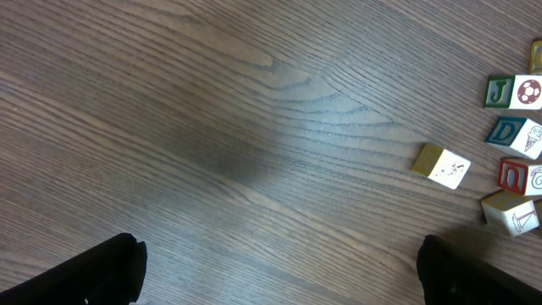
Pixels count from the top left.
I need the distance from the fingertips to the A-lettered cube seen at (x=509, y=207). I need it in inches. Answer in a sentence.
Distance from the claw tips to the A-lettered cube seen at (x=509, y=207) is estimated at 11.4 in.
Still short of the lettered cube seen at (x=520, y=173) after the jaws advance 4 in straight ahead?
yep
Work out how far left or right the animal cube seen at (x=439, y=164) is from the claw. I need it in inches. Answer in a sentence.
With respect to the gripper tips, the lateral displacement of the animal cube seen at (x=439, y=164) is 6.1 in to the right.
How far must you still advance to be level with the animal cube seen at (x=439, y=164)? I need it in inches. Answer in a sentence.
In the pointing direction, the distance still to close between the jaws and the animal cube seen at (x=439, y=164) is 5.9 in.
Relative to the gripper, is the lettered cube seen at (x=520, y=173) on the left?
nope
